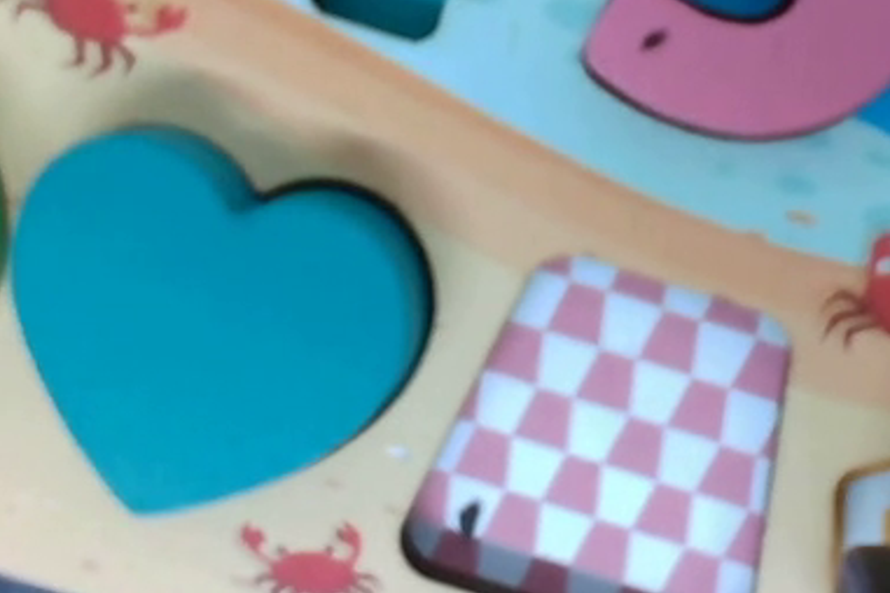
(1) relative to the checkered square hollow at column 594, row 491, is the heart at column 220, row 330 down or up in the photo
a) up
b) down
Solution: a)
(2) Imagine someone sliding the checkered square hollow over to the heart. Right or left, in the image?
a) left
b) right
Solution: a)
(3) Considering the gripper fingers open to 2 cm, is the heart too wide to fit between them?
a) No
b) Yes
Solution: b)
